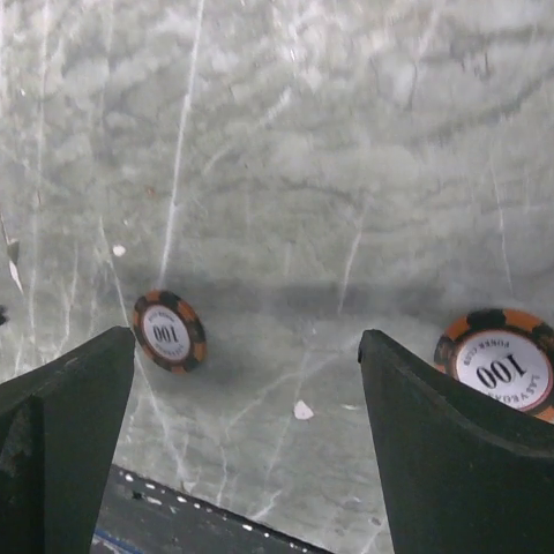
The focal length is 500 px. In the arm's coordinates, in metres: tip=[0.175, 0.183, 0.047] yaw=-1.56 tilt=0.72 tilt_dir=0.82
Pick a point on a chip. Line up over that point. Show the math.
Chip: pixel (504, 354)
Spot straight below the gripper: (308, 290)
Gap right in the picture ≈ 0.067 m
Gap up in the picture ≈ -0.006 m
Picture right, in the arm's axes = (cos(yaw), sin(yaw)) = (cos(-1.56), sin(-1.56)) = (0.011, -1.000)
Picture up, in the arm's axes = (-sin(yaw), cos(yaw)) = (1.000, 0.011)
Move = gap right * picture right + gap up * picture up = 0.067 * (0.011, -1.000) + (-0.006) * (1.000, 0.011) = (-0.005, -0.067) m
Goal = tip + move = (0.175, 0.183) + (-0.005, -0.067) = (0.170, 0.116) m
Length of the move = sqrt((-0.005)^2 + (-0.067)^2) = 0.067 m
Already lined up (within 0.02 m)? 0.067 >= 0.02, so no
